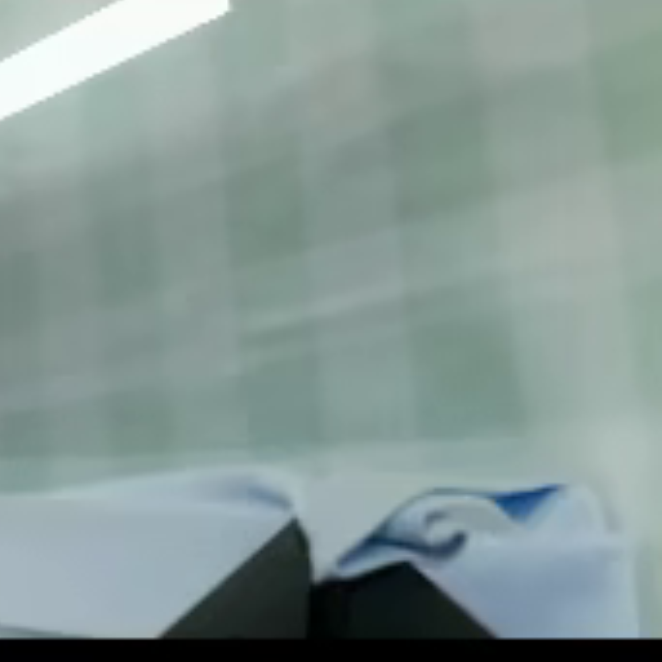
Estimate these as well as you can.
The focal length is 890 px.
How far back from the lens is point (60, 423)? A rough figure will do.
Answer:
43 centimetres
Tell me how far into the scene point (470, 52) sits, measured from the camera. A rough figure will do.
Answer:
33 centimetres
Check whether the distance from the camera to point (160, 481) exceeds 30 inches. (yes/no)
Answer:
no
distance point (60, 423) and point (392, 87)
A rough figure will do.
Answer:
23 centimetres
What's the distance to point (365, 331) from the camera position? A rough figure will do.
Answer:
35 centimetres
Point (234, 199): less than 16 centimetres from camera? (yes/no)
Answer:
no
